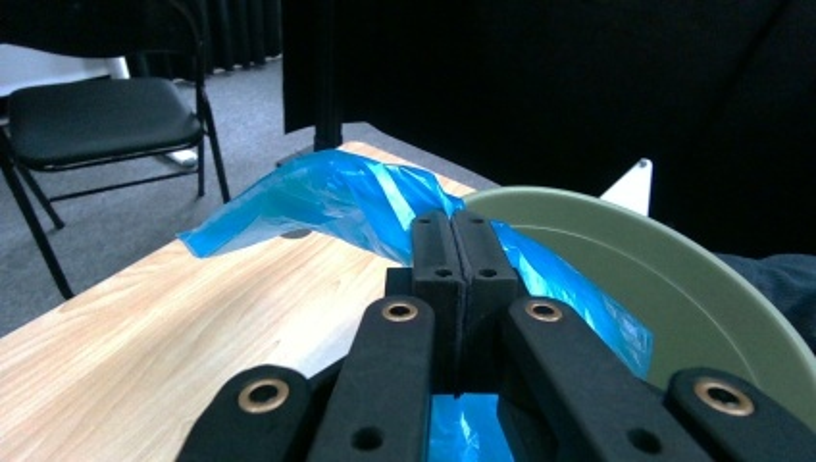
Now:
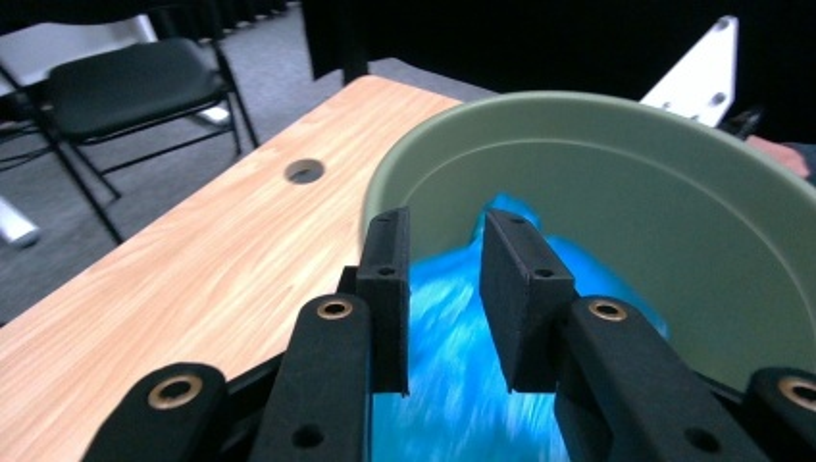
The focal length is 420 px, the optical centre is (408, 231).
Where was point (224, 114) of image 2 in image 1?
[191, 155]
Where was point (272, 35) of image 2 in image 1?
[246, 85]
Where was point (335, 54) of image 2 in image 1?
[311, 112]
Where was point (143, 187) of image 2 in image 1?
[90, 219]
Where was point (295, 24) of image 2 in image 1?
[271, 77]
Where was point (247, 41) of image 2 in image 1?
[221, 87]
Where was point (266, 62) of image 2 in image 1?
[238, 110]
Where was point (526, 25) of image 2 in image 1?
[492, 111]
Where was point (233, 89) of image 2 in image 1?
[211, 134]
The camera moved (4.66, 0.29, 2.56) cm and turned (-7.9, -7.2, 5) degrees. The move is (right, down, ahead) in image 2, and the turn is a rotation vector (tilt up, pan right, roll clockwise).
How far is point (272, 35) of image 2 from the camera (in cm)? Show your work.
In image 1: (246, 85)
Lens distortion: small
Without the rotation = (246, 85) rotated by (7.9, 7.2, -5) degrees = (282, 37)
Parallax in x = 282 − 272 = 10 px
Pixels from centre = 282 − 408 = -126 px
Depth = (focal length × move right − pixels from centre × move ahead) / parallax = (420 × 4.66 − (-126) × 2.56) / 10 = (1957.2 − (-322.56)) / 10 = 2279.76 / 10 = 228.0 cm
